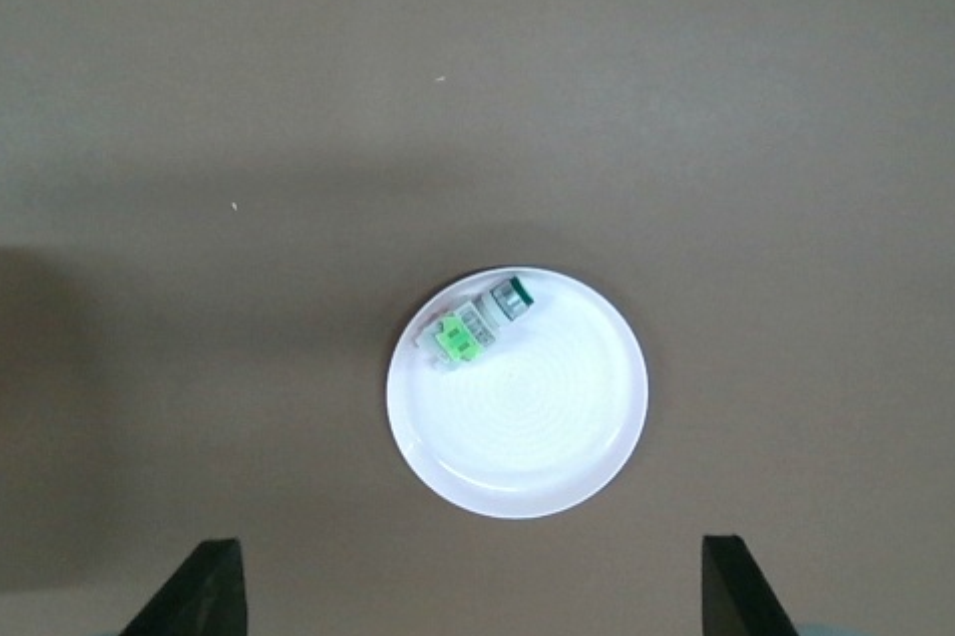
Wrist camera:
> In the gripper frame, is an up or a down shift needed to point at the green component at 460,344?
In the gripper's frame, the vertical direction toward the green component at 460,344 is down.
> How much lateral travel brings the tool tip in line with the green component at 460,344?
Laterally, the green component at 460,344 lies away from the gripper tips by 0.029 m left.
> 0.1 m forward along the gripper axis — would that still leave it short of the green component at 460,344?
yep
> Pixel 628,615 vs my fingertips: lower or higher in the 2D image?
Pixel 628,615 is lower in the 2D image.
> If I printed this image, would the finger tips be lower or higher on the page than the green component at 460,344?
In the image, the finger tips appear lower than the green component at 460,344.
